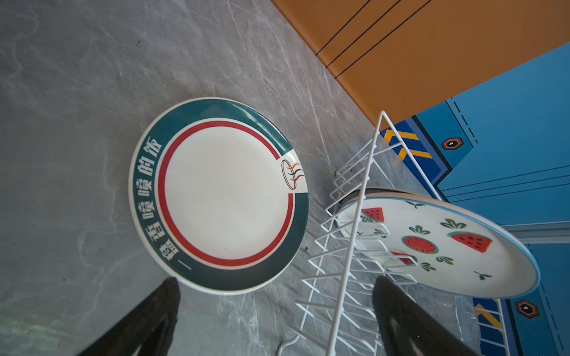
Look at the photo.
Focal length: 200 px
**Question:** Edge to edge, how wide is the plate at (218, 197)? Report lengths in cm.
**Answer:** roughly 19.6 cm

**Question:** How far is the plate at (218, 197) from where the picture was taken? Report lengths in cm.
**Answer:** I'd say 22.4 cm.

